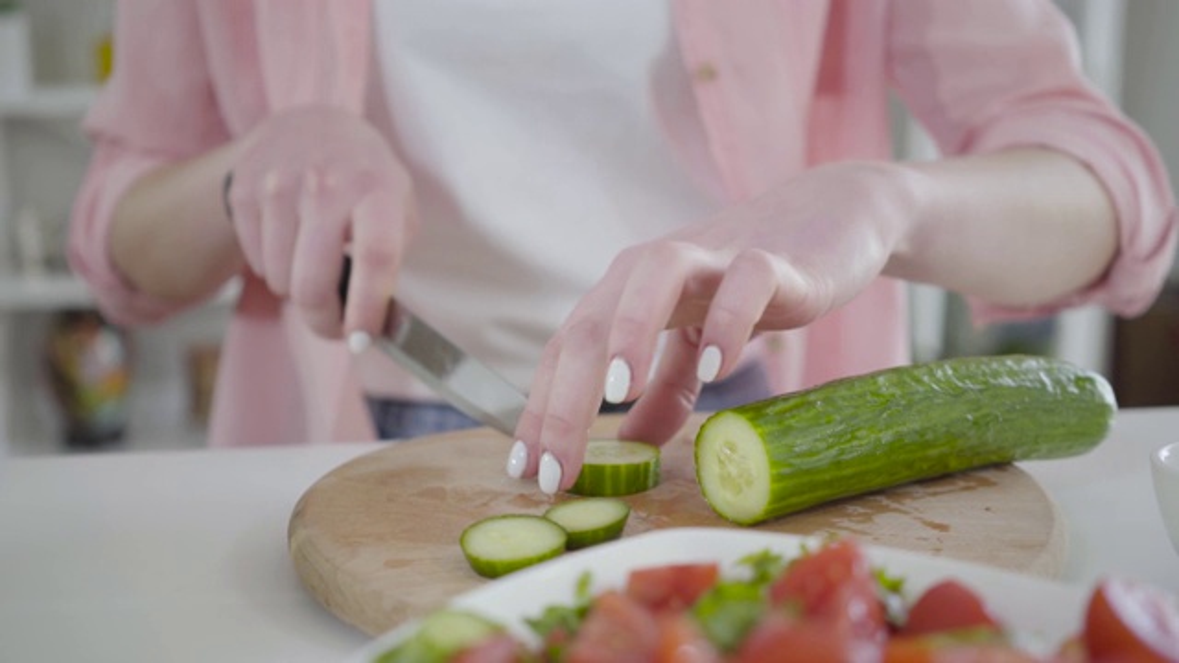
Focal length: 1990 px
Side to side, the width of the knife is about 2.1 cm.
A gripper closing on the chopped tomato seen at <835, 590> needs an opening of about 3.1 cm.
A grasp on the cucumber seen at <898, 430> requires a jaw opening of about 4.4 cm.
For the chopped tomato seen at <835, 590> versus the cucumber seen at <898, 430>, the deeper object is the cucumber.
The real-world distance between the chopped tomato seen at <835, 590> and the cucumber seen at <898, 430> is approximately 23.6 cm.
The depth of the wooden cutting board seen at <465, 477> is 80.2 cm.
